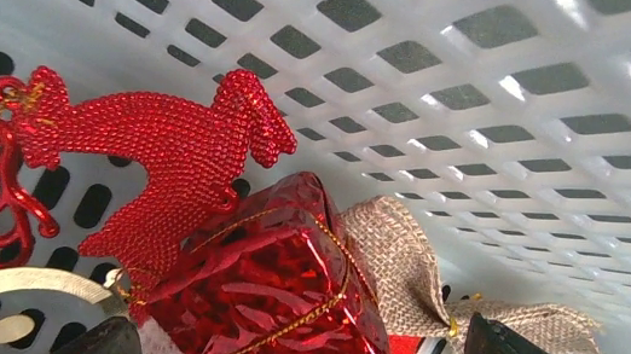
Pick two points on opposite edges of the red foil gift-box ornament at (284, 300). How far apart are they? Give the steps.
Physical size ≈ 3.7 cm
Edge pixels: (181, 349), (358, 265)
Size in the image = √((358 - 181)² + (349 - 265)²) = 196 px
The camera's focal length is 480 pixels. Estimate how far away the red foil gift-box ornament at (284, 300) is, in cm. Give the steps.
Depth = focal length · physical size / size in the image = 480 · 3.7 / 196 = 9.1 cm
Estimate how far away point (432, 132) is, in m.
0.079
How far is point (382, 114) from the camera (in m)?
0.080
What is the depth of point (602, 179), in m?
0.071
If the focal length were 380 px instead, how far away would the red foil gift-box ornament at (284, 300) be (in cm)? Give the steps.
Depth = focal length · physical size / size in the image = 380 · 3.7 / 196 = 7.2 cm
